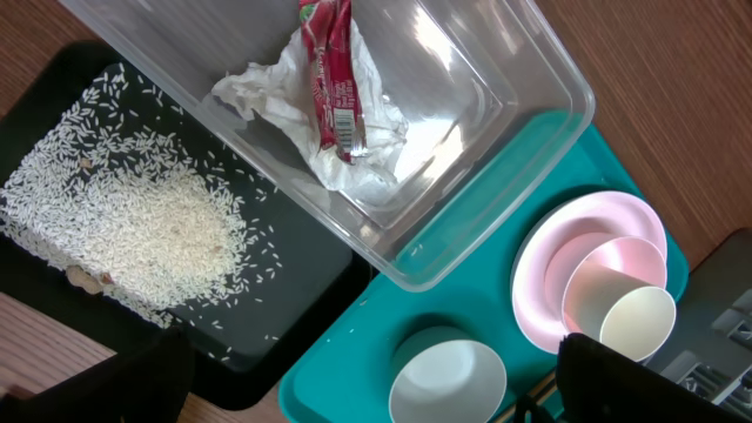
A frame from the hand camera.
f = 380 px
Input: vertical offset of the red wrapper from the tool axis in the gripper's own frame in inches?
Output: 1.8 inches up
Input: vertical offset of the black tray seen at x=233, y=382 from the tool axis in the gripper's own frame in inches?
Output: 9.0 inches down
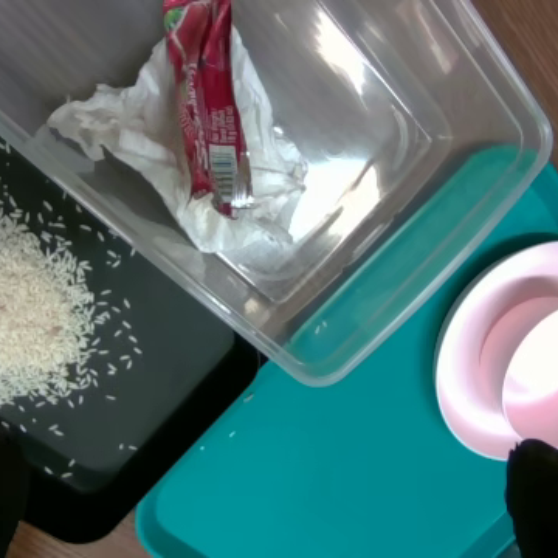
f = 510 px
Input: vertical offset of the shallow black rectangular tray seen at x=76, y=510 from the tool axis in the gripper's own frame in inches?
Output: 9.1 inches down
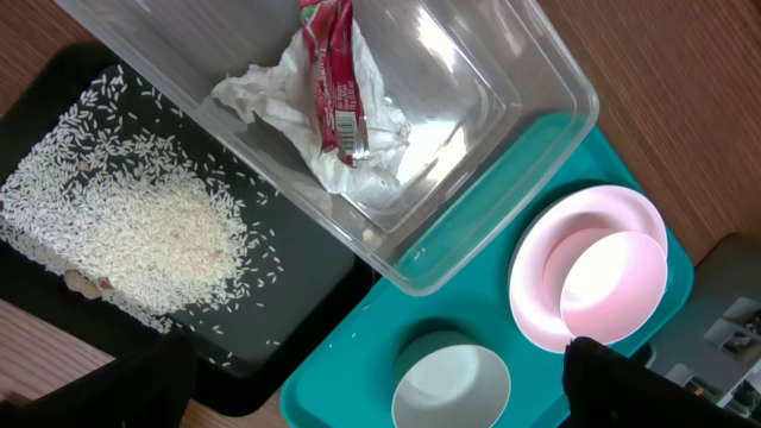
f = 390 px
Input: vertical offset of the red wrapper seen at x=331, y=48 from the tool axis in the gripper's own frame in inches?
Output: 2.3 inches up
